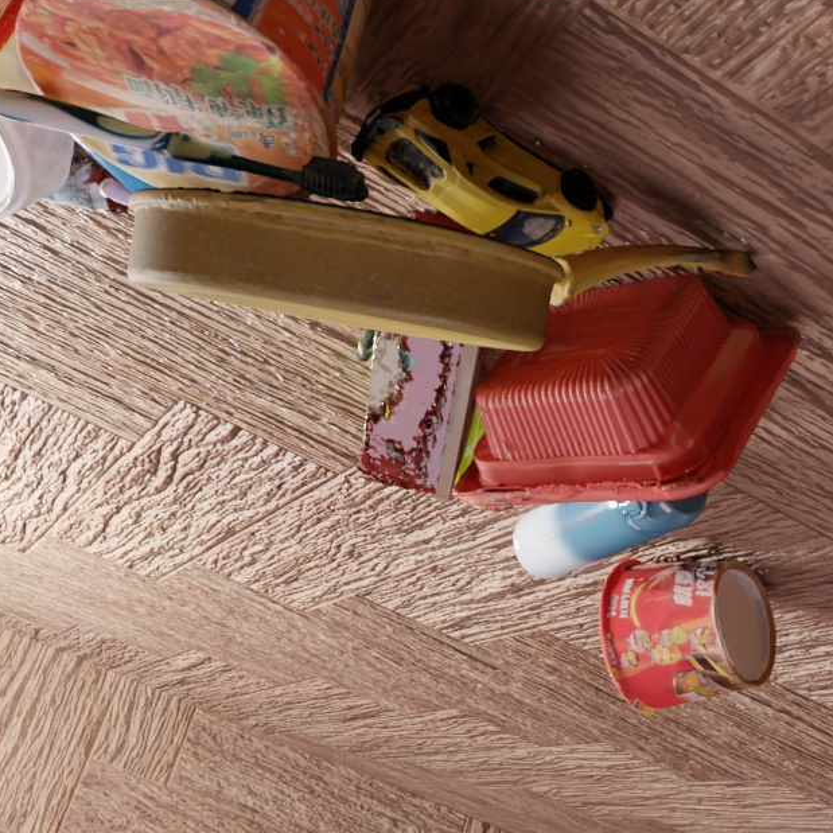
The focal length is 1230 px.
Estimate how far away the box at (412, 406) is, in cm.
76.5
